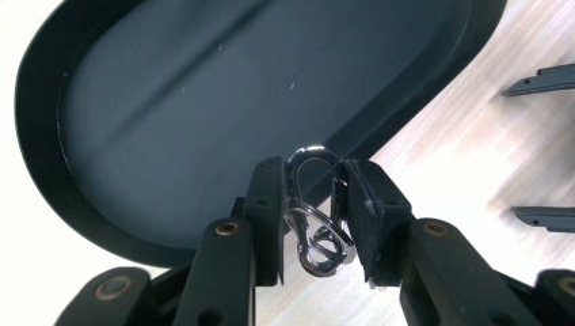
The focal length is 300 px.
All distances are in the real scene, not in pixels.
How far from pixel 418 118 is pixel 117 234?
0.200 m

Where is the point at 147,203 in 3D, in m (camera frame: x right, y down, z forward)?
(-0.081, 0.023, 0.170)

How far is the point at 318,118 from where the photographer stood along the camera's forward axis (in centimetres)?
18.6

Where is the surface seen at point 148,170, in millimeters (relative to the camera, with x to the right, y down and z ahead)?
(-80, 4, 169)

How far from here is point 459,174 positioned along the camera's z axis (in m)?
0.210

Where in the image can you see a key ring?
(315, 219)

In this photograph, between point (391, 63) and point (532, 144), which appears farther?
point (532, 144)

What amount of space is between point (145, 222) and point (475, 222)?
0.735ft

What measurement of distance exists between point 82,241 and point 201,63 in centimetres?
12.1

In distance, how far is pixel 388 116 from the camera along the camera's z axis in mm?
195

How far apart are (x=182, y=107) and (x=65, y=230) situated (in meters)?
0.094

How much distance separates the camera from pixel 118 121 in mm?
165

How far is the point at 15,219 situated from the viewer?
158 millimetres

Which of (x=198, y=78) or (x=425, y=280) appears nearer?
(x=425, y=280)

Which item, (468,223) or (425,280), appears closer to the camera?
(425,280)

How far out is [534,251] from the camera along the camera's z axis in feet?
0.739

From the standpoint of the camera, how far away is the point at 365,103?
19.1cm

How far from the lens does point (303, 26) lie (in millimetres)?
181
